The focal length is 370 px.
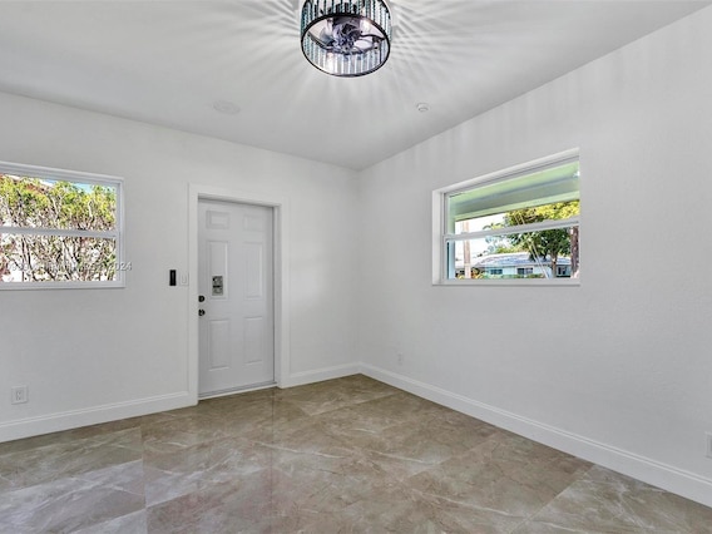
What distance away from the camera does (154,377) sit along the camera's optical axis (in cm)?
336

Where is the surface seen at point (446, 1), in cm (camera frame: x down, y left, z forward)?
(-136, -47, 185)

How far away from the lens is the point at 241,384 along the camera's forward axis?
13.1 ft

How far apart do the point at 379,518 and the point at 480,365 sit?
1.61 m

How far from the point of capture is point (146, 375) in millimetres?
3325

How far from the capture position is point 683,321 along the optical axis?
192 cm

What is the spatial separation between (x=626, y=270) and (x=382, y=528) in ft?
6.54

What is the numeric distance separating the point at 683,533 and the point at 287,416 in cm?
261

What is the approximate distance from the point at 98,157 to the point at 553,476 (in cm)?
412

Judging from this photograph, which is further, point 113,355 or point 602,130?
point 113,355

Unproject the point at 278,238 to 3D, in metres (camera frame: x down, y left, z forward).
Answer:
(-0.31, 0.84, 4.10)

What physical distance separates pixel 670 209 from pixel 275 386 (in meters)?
3.76

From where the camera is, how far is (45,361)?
295cm

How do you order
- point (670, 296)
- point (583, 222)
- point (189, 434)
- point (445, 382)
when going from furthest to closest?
point (445, 382) → point (189, 434) → point (583, 222) → point (670, 296)

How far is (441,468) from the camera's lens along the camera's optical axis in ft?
7.45

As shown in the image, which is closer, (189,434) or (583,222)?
(583,222)

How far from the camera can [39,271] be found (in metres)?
3.01

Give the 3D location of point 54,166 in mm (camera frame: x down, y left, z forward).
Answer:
(-801, 2382, 3018)

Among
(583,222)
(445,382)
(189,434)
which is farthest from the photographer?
(445,382)

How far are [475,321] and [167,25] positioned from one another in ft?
9.68

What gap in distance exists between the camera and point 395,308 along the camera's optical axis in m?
4.05

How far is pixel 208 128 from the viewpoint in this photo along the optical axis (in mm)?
3476
